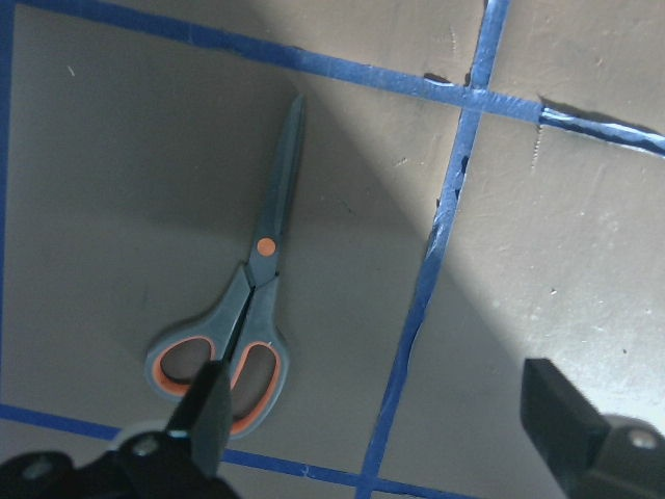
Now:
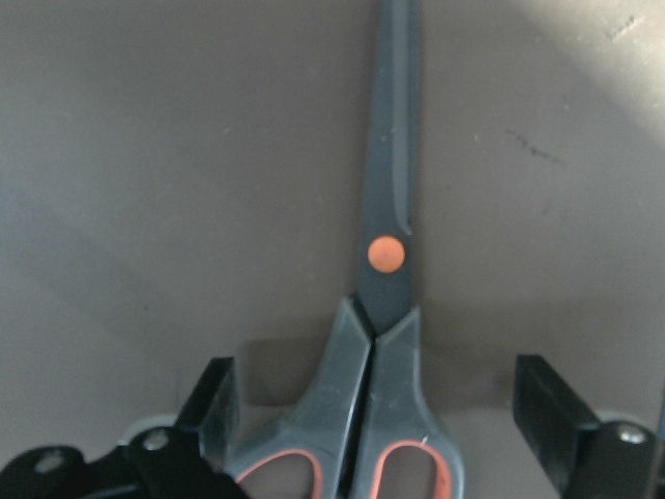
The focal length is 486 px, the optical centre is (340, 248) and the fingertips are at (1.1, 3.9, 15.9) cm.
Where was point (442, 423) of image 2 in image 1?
[282, 338]
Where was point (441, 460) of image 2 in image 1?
[277, 355]
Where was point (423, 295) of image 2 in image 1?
[283, 271]
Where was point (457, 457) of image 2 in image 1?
[285, 355]
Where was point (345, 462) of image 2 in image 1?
[228, 347]
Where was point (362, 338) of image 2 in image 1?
[247, 286]
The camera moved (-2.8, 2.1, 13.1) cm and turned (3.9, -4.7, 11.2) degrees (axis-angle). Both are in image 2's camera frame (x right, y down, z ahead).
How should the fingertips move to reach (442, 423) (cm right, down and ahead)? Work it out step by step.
Same point in image 1: (282, 338)
Lens distortion: small
Corrected for the turn = (282, 338) rotated by (-3.9, 4.7, -11.2) degrees = (343, 378)
Shift in x = 343 - 442 = -99 px
Pixels from centre = 343 - 340 = 3 px
Depth = (focal length * move right - pixels from centre * move ahead) / shift = (486 * (-2.8) - 3 * 13.1) / (-99) = (-1360.8 - 39.3) / (-99) = -1400.1 / (-99) = 14.1 cm
Right of the camera = (x - centre x) * depth / focal length = (442 - 340) * 14.1 / 486 = 3.0 cm
Down from the camera = (y - centre y) * depth / focal length = (423 - 248) * 14.1 / 486 = 5.1 cm
From the fingertips = (right, down, depth) - fingertips = (3.0, 5.1, 14.1) - (1.1, 3.9, 15.9) = (1.9, 1.2, -1.8) cm
Between the fingers? yes
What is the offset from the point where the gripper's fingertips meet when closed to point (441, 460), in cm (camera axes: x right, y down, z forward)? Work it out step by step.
Same point in image 1: (277, 355)
Lens distortion: small
Corrected for the turn = (277, 355) rotated by (-3.9, 4.7, -11.2) degrees = (342, 396)
Shift in x = 342 - 441 = -99 px
Pixels from centre = 342 - 340 = 2 px
Depth = (focal length * move right - pixels from centre * move ahead) / shift = (486 * (-2.8) - 2 * 13.1) / (-99) = (-1360.8 - 26.2) / (-99) = -1387 / (-99) = 14.0 cm
Right of the camera = (x - centre x) * depth / focal length = (441 - 340) * 14.0 / 486 = 2.9 cm
Down from the camera = (y - centre y) * depth / focal length = (460 - 248) * 14.0 / 486 = 6.1 cm
From the fingertips = (right, down, depth) - fingertips = (2.9, 6.1, 14.0) - (1.1, 3.9, 15.9) = (1.8, 2.2, -1.9) cm
Between the fingers? no
